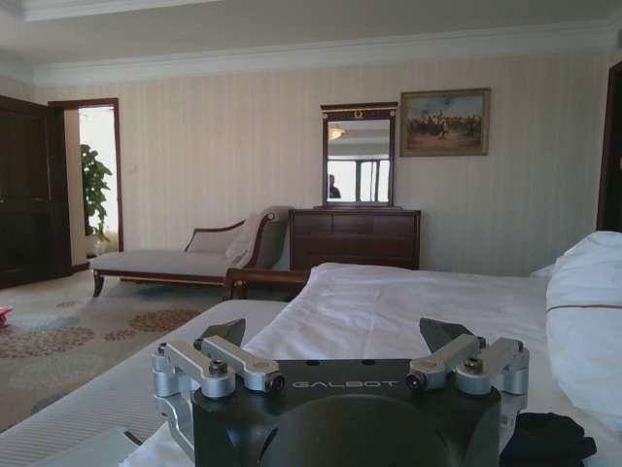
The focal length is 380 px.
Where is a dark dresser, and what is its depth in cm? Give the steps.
Pixel: (360, 235)
Edges: (290, 239), (419, 239)
Size in pixels = 419 − 290 = 129 px
Physical size ≈ 113.0 cm
Depth = focal length × physical size ÷ size in pixels = 380 × 113.0 ÷ 129 = 332.9 cm
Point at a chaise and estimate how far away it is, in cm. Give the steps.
Pixel: (249, 243)
Edges: (94, 288), (284, 235)
Size in pixels = √((284 − 94)² + (288 − 235)²) = 197 px
Physical size ≈ 191.0 cm
Depth = focal length × physical size ÷ size in pixels = 380 × 191.0 ÷ 197 = 368.4 cm
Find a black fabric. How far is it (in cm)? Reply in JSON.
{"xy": [547, 440], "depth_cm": 48.2}
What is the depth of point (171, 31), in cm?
341.1
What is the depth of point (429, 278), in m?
1.566
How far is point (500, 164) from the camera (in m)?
3.487
